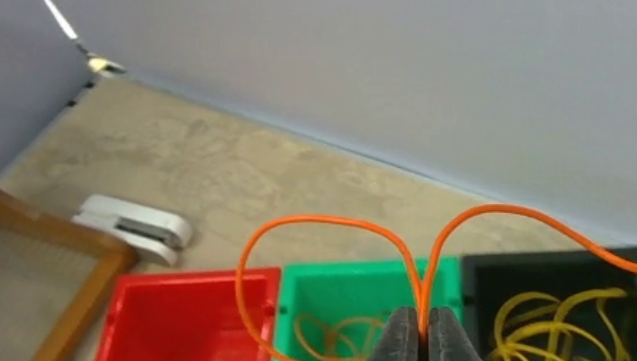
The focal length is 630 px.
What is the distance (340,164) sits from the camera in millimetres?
586

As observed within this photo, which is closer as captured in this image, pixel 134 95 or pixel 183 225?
pixel 183 225

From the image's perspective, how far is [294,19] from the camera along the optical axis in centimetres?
50.2

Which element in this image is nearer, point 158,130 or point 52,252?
point 52,252

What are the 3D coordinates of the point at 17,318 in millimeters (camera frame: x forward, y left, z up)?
(565, 250, -118)

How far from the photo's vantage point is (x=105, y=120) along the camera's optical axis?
70.1cm

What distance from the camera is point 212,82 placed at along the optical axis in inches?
25.92

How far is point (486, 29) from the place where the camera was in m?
0.395

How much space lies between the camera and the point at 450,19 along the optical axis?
40.7 cm

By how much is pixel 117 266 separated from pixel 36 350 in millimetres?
93

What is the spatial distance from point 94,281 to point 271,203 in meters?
0.157

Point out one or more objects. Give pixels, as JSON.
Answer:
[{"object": "orange cable", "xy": [304, 220]}]

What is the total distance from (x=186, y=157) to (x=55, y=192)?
0.425 ft

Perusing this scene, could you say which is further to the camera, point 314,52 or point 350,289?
point 314,52

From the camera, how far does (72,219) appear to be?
2.051ft

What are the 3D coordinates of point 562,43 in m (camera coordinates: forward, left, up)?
(0.367, -0.147, 0.083)

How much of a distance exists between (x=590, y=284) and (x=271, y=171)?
1.036 feet

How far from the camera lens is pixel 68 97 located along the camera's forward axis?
778 millimetres
